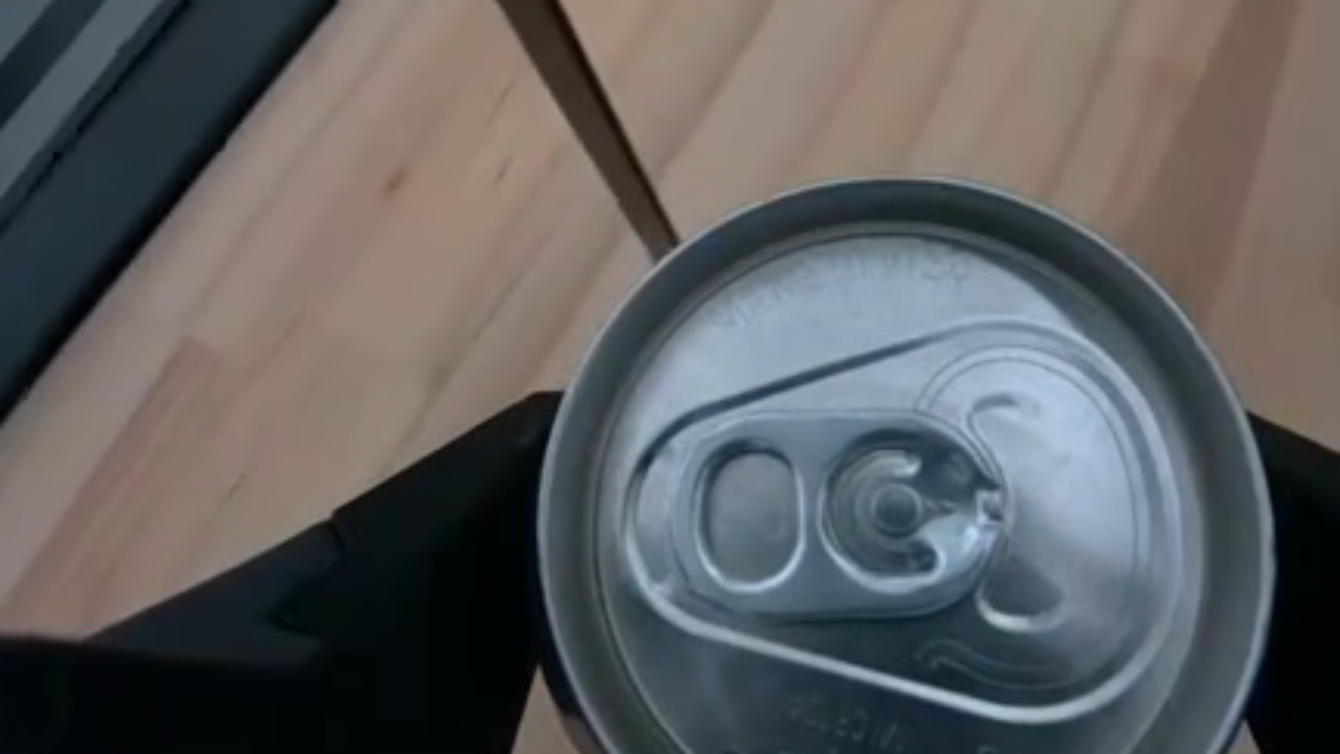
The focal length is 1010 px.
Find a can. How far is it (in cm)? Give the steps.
Location: (907, 556)
Endpoints: (541, 501), (1267, 501)
Span in pixels = 1267 - 541 = 726 px
Physical span ≈ 5.9 cm
Distance from the camera = focal length * physical span / span in pixels = 1010 * 5.9 / 726 = 8.2 cm
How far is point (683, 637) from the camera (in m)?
0.07
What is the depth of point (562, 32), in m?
0.12
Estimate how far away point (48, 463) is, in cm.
25.8
